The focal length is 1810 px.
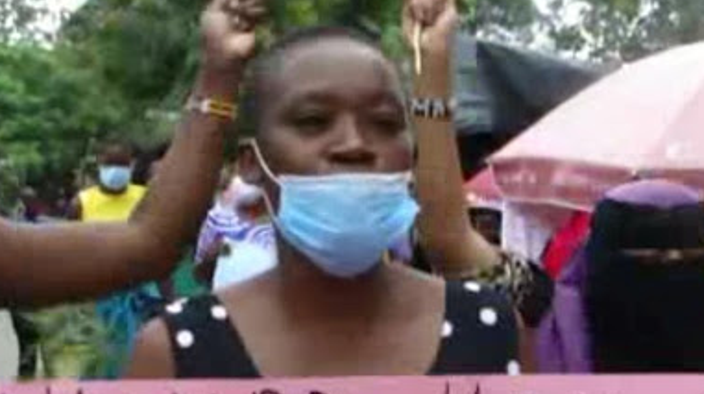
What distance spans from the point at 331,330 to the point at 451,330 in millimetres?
157

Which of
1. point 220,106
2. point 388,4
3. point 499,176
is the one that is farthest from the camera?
point 499,176

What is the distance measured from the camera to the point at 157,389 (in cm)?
218

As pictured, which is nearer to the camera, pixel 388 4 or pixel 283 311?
pixel 283 311

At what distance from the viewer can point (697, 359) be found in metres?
3.00

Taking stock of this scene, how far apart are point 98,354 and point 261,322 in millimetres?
1539

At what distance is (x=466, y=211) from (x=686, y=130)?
14.5 ft

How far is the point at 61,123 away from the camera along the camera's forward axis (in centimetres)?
4442

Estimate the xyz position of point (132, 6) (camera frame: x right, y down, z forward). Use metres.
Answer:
(-1.66, -1.44, 13.71)

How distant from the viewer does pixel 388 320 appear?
238 centimetres

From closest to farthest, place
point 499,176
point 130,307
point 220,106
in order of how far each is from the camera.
point 220,106 → point 130,307 → point 499,176

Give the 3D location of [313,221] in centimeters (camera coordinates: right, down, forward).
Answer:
(-5, 3, 229)

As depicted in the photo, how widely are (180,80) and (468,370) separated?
962cm

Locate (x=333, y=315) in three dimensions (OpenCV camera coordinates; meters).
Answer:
(-0.02, 0.16, 2.38)

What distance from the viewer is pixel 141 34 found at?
1327 centimetres

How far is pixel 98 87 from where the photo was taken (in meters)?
16.5

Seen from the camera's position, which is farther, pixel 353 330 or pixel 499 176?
pixel 499 176

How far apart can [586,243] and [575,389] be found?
1.20 meters

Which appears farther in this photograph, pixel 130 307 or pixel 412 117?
pixel 130 307

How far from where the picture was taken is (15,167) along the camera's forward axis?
39.2m

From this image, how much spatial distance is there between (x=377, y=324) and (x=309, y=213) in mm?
187

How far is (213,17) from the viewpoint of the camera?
103 inches

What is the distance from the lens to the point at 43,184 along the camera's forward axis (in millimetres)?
43789
